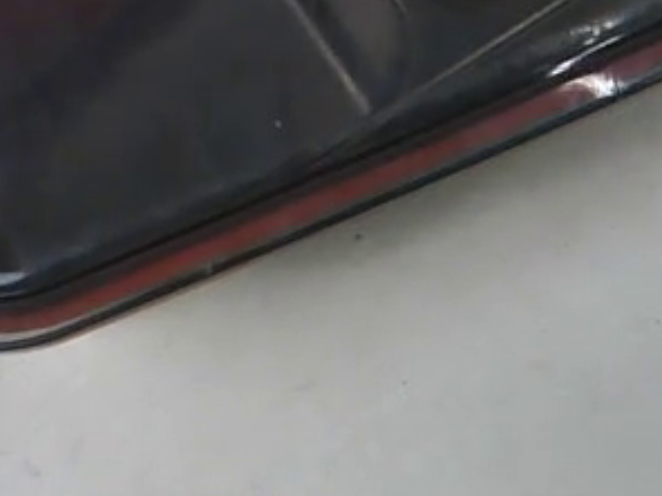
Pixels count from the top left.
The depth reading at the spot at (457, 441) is 27 cm.
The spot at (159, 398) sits 28 cm from the camera.
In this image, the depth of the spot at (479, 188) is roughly 29 cm.
